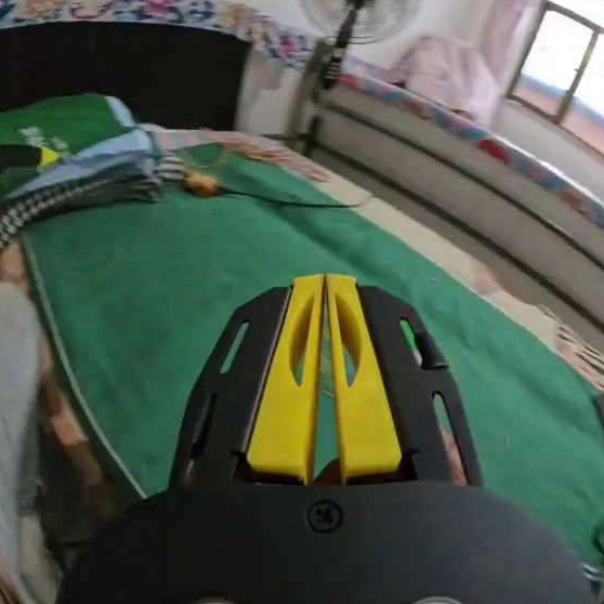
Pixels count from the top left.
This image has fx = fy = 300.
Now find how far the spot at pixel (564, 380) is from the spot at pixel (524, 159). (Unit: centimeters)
104.1 centimeters
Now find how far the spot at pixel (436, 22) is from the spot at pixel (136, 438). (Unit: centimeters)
338.1 centimeters
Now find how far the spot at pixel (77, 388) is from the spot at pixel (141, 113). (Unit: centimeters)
112.3 centimeters
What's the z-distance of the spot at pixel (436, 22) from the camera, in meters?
1.842 meters
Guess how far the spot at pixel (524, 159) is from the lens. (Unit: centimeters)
104.8 centimeters
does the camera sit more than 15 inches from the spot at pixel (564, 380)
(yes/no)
Yes
